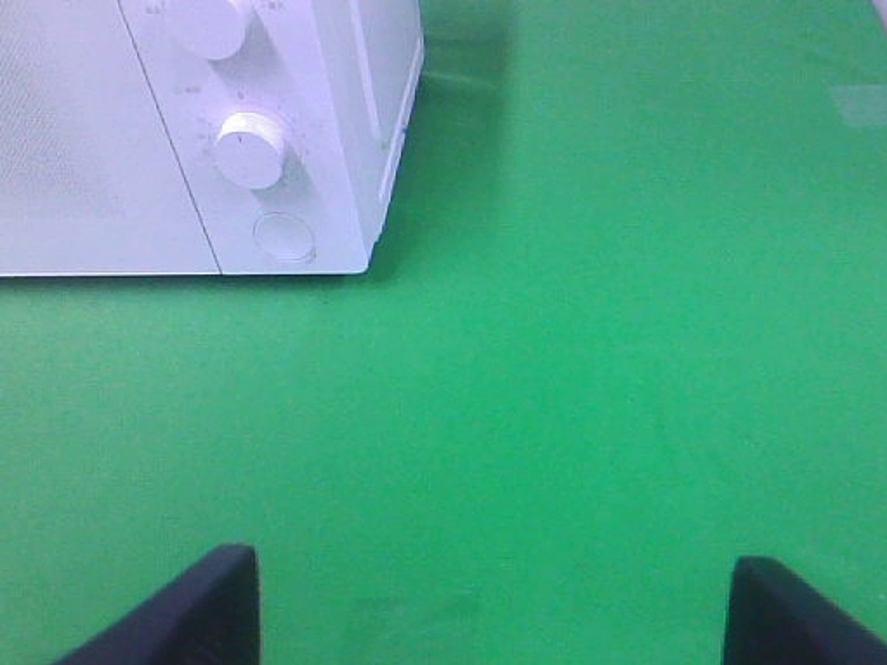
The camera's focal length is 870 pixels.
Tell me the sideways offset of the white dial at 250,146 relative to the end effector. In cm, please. 12.0 cm to the left, roughly.
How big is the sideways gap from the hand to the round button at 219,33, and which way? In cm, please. Should be 12.3 cm to the left.
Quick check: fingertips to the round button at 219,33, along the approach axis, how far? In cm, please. About 33.8 cm along the axis.
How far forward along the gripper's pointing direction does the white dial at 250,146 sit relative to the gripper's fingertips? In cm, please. About 36.2 cm, forward only.
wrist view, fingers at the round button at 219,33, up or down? Up, as the camera sees it.
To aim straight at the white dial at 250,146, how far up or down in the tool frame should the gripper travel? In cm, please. Jog 2.7 cm up.
